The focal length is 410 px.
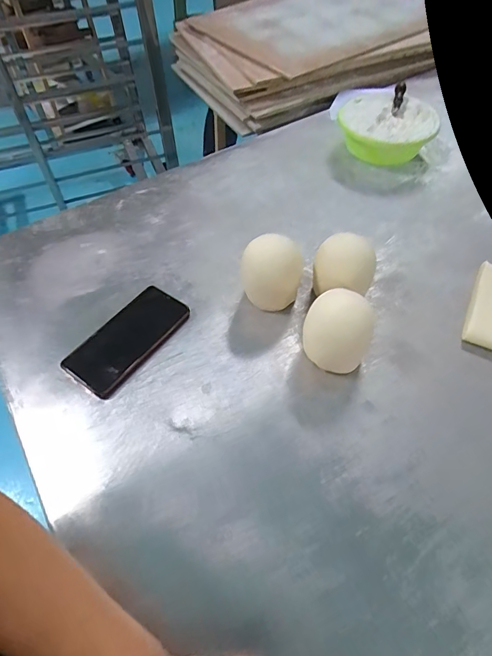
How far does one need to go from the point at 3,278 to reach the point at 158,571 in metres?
0.453

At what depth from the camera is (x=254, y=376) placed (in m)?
0.490

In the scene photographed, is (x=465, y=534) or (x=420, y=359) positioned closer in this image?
(x=465, y=534)

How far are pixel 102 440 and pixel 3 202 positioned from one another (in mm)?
1443

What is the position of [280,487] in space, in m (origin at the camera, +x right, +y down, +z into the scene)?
(0.035, 0.160, 0.412)

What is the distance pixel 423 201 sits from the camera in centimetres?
68.1

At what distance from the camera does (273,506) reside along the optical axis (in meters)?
0.400

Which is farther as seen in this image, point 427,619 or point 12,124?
point 12,124

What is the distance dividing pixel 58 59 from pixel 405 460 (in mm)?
1959

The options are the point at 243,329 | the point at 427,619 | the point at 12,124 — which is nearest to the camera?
the point at 427,619

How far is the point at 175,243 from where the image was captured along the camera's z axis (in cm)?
62.9

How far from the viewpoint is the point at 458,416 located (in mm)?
455

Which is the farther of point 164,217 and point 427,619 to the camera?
point 164,217

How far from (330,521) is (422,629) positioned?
0.350 feet

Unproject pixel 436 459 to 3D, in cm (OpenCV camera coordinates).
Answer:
(19.8, 13.7, 42.7)

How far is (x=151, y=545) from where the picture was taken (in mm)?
378

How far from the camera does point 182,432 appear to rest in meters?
0.447

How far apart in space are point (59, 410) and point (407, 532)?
1.266 feet

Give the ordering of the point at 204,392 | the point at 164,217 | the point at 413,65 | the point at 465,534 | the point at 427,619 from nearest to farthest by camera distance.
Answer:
the point at 427,619 → the point at 465,534 → the point at 204,392 → the point at 164,217 → the point at 413,65

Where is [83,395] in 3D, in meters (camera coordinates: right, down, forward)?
(-0.187, 0.077, 0.472)

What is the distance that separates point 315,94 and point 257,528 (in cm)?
86.1

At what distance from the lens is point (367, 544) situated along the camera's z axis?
37.8cm

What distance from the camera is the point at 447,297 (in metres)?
0.554
